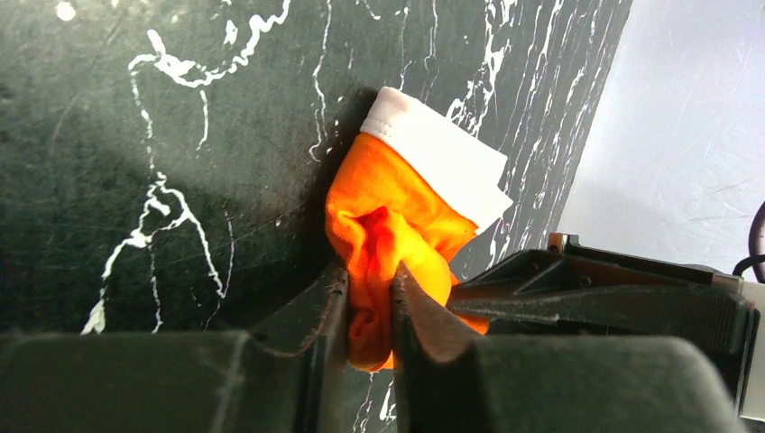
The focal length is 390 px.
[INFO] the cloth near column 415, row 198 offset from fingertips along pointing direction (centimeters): 1.4
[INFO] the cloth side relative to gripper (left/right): right
